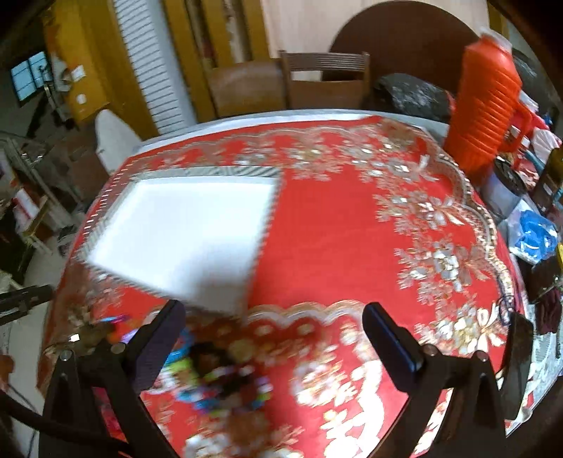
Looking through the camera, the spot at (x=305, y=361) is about 19 centimetres away.
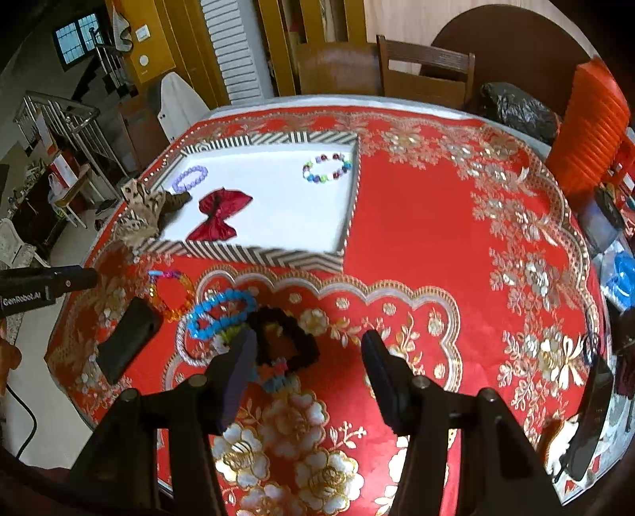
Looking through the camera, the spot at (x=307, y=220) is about 28 centimetres away.
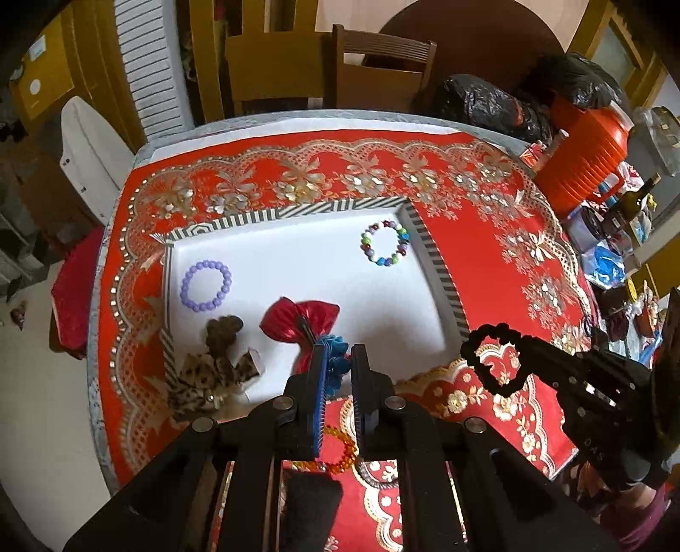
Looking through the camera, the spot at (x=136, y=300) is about 27 centimetres away.
